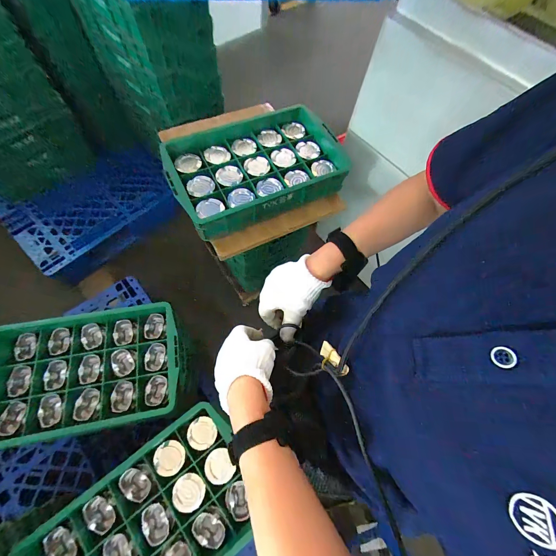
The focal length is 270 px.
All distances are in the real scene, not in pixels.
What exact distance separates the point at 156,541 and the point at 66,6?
1.638 meters

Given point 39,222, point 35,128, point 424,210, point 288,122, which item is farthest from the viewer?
point 39,222

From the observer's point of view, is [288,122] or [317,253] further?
[288,122]

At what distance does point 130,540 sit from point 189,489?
0.169 metres

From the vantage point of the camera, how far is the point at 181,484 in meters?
0.675

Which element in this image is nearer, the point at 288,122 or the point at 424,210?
the point at 424,210

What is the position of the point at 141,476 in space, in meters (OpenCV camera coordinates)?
(-0.354, 0.513, 0.692)

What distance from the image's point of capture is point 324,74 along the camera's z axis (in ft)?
3.237

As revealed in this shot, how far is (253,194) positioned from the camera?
765mm

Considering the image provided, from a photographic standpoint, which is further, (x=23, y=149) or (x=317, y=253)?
(x=23, y=149)

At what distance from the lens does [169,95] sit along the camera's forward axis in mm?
1118

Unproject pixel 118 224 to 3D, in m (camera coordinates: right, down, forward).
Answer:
(-0.820, -0.273, 1.371)

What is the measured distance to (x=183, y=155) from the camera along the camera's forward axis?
780 millimetres

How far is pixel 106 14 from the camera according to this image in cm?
86.2

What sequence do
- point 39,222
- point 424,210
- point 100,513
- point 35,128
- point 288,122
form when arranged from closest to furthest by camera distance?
point 424,210, point 100,513, point 288,122, point 35,128, point 39,222

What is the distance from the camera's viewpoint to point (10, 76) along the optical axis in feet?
3.329

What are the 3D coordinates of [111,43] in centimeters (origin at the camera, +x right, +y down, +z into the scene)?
(-60.0, -84.1, 96.1)

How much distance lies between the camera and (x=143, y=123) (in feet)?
4.153

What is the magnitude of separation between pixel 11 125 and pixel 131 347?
3.547 ft

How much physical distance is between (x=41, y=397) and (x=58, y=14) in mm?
1281

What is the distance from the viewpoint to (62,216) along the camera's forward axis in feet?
4.290

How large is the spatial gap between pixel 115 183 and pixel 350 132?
45.78 inches

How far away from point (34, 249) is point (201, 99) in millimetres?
1040
